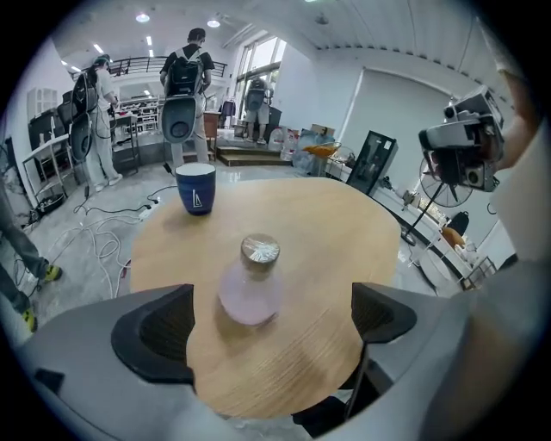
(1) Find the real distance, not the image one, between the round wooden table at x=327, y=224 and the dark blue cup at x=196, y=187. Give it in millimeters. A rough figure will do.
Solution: 324
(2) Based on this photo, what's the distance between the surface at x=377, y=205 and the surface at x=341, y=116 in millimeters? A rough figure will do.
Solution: 2839
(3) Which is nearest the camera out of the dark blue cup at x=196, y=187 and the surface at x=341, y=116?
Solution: dark blue cup at x=196, y=187
